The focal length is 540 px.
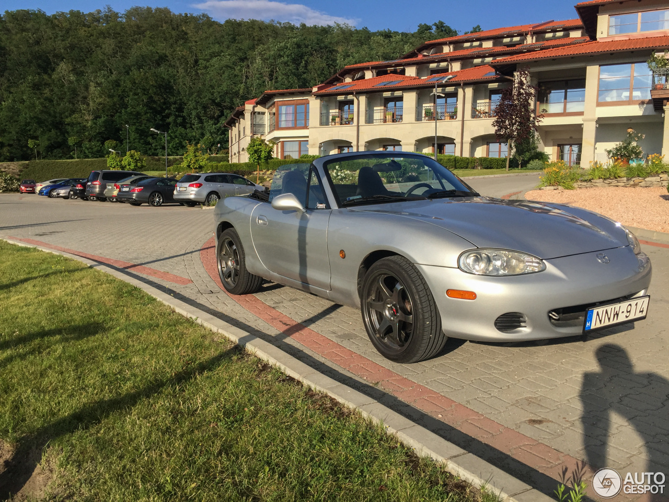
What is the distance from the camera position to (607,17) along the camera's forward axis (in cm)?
3416

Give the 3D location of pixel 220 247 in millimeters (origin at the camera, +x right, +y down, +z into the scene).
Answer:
(-1423, -49, 6684)

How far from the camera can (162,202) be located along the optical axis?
27.3 metres

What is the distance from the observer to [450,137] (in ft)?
143

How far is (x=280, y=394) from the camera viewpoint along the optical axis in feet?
10.9

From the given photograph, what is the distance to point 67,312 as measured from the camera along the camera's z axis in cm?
526

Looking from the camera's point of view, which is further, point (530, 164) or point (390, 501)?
point (530, 164)

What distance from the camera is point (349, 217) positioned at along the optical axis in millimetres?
4523

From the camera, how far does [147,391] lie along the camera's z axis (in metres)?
3.40

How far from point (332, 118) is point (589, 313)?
155 feet

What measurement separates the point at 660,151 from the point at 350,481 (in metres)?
36.8

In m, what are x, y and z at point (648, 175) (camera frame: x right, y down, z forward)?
(10.18, -2.45, 17.41)

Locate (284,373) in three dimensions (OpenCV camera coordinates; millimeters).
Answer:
(-352, 855, 3744)

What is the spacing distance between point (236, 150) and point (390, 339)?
6707cm

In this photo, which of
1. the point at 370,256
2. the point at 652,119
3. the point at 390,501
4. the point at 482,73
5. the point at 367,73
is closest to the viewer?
the point at 390,501

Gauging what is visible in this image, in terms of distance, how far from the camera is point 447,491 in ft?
7.68

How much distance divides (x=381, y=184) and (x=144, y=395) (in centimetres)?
281

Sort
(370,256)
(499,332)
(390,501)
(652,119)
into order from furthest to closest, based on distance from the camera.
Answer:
1. (652,119)
2. (370,256)
3. (499,332)
4. (390,501)

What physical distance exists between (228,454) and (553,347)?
9.63 ft

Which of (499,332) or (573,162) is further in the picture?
(573,162)

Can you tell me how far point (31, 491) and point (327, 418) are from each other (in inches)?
59.4

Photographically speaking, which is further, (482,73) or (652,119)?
(482,73)

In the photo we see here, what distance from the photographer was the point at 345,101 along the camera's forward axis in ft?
162
